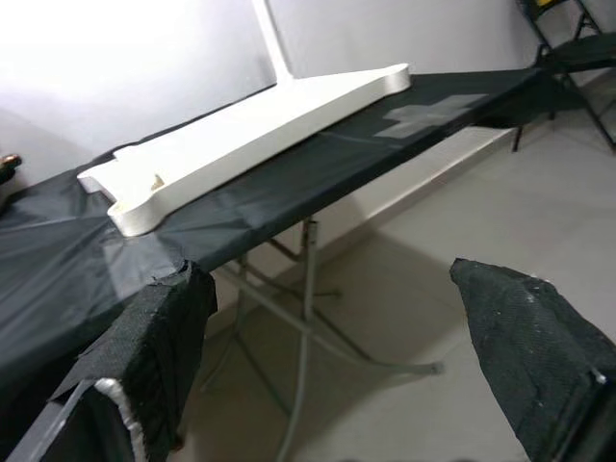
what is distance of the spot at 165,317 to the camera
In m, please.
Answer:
0.075 metres
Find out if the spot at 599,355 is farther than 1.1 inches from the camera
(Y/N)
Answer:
Y
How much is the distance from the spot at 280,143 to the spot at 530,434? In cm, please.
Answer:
58.7 centimetres
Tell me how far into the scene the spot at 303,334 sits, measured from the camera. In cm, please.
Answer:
84.5 centimetres
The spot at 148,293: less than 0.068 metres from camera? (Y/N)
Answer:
N
